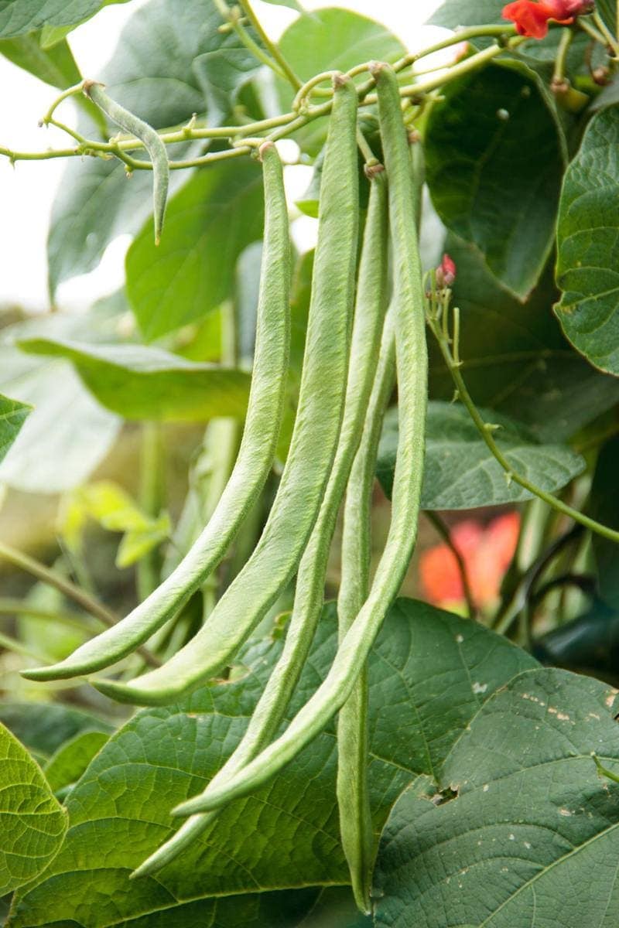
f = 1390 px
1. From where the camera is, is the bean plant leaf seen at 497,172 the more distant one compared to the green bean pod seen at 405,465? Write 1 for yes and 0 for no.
1
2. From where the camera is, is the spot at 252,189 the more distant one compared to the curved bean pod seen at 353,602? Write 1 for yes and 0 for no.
1
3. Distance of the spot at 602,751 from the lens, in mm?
434 mm
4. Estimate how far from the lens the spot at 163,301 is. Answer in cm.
64.4 cm
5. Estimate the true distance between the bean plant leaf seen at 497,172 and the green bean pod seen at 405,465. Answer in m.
0.192 m
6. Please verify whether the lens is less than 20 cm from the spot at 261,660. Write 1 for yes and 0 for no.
0
